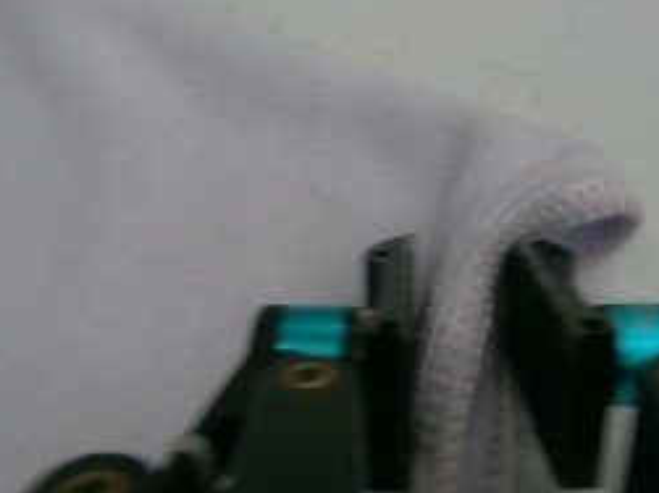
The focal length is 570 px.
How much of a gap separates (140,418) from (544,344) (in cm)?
7.9

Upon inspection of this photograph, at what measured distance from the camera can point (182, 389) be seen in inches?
4.55

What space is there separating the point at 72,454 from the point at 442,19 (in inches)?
5.37

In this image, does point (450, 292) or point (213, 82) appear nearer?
point (450, 292)

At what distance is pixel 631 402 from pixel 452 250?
39 millimetres

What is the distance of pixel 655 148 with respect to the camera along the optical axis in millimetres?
121

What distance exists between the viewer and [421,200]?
0.115 m

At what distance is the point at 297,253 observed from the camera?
0.415 feet

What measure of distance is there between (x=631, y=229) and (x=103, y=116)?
13.5 cm

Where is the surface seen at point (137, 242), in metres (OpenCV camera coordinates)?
(-0.043, -0.001, 0.137)

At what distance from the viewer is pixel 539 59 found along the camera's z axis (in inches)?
5.59

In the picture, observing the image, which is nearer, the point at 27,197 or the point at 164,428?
the point at 164,428

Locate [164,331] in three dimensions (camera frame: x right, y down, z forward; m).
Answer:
(-0.034, 0.018, 0.123)

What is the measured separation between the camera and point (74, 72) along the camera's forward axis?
174mm

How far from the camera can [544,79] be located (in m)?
0.138

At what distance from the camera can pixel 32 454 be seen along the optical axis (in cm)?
11.5
